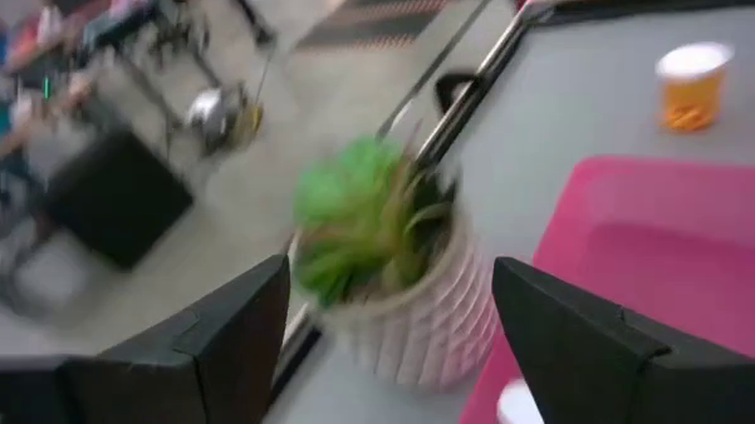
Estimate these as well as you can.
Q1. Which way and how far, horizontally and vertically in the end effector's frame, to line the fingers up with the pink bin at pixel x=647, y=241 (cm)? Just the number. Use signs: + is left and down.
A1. [-22.0, 8.3]

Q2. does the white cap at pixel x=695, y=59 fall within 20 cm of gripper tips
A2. no

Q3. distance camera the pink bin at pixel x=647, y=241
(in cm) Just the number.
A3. 32.0

